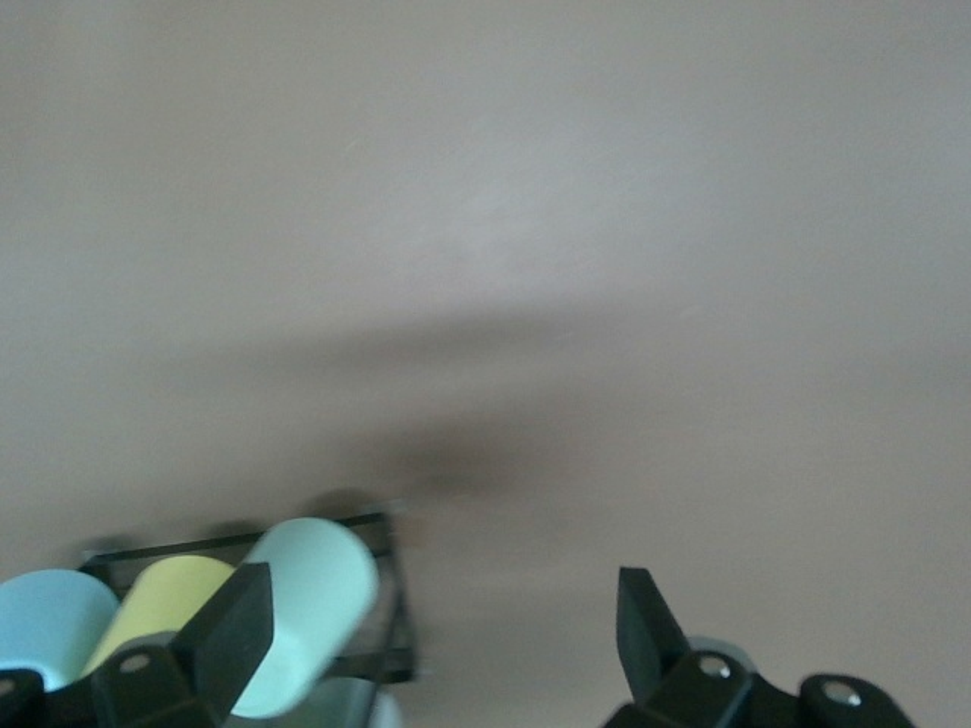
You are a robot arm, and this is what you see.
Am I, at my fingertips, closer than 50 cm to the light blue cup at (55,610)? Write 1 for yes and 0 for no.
1

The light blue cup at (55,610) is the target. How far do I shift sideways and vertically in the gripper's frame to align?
left 23.7 cm, down 10.0 cm

